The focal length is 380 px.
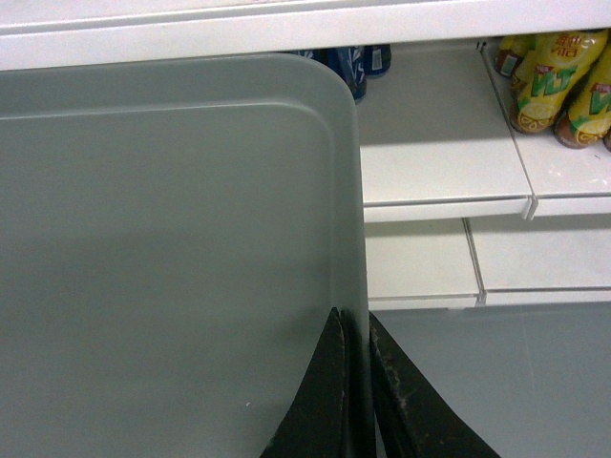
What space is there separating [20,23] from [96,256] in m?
0.315

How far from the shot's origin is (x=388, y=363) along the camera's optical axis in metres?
0.078

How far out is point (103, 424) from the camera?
9.7 cm

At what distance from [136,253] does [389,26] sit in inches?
11.43

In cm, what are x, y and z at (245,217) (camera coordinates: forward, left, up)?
(12.5, 2.2, 0.6)

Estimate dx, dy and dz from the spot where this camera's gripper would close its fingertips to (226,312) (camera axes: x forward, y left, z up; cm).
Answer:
(0.9, 3.4, 0.1)

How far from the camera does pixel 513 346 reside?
2.849 feet

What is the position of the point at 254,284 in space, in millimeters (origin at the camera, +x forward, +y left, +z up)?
(113, 17, -15)

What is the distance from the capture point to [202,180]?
0.134m

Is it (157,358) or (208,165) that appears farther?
(208,165)

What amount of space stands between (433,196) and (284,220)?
1.598 feet

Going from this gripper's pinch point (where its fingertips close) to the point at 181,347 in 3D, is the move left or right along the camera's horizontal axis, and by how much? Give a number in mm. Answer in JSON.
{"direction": "left", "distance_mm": 45}

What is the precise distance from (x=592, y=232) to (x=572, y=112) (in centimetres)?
37.1

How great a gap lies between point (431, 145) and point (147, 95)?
542mm

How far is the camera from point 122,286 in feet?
0.384

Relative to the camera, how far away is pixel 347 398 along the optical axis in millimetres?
77

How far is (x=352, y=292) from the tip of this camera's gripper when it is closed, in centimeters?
1.1

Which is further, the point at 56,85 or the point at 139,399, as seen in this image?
the point at 56,85

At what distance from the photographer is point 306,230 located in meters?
0.124

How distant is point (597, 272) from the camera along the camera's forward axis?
0.769 meters

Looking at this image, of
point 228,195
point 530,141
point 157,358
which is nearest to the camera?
point 157,358

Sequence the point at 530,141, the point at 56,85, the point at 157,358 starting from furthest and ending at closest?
the point at 530,141 → the point at 56,85 → the point at 157,358

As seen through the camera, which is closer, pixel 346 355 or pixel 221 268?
pixel 346 355

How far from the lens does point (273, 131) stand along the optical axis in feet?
0.475

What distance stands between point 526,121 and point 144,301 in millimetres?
646

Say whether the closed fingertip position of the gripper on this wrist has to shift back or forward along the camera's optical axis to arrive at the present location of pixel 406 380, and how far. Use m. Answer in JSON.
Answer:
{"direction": "back", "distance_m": 0.028}

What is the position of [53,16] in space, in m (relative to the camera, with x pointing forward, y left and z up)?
(0.317, 0.214, 0.182)
